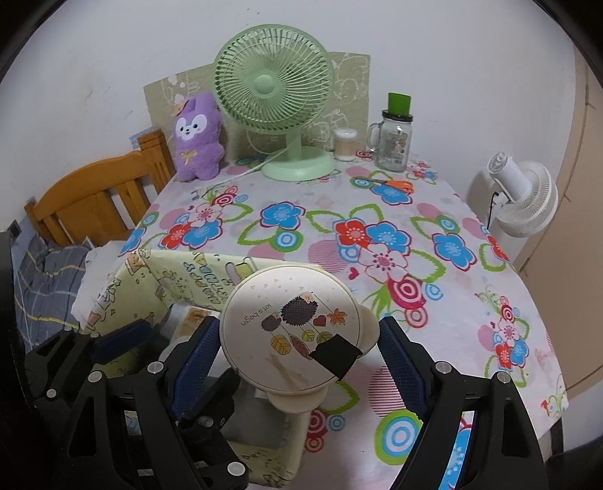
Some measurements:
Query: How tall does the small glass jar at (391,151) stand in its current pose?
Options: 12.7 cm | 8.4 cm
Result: 12.7 cm
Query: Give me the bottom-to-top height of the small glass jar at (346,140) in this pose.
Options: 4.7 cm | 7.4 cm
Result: 7.4 cm
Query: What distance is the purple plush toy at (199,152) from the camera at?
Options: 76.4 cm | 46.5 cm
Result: 46.5 cm
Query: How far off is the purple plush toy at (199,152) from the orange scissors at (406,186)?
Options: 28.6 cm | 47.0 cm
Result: 47.0 cm
